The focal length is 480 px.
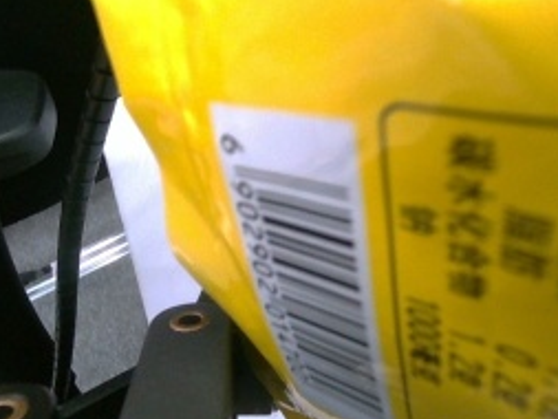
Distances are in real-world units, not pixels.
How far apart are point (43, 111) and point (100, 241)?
1.023 m

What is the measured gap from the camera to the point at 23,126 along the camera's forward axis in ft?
0.771

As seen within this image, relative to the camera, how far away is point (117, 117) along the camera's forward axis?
13.70 inches

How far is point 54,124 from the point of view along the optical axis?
0.838ft

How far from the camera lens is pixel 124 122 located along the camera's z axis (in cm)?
34.2

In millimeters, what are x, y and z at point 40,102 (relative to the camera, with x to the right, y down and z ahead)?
(-120, -54, 254)

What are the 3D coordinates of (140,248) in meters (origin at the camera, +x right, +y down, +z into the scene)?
(-0.073, 0.021, 0.259)

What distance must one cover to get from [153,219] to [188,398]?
21.2 cm

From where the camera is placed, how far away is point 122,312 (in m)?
1.066

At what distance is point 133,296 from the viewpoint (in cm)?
108.9

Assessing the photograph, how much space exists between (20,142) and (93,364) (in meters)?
0.886

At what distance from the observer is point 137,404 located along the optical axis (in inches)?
2.62

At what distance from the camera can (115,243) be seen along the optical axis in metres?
1.207

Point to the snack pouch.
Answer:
(512, 177)
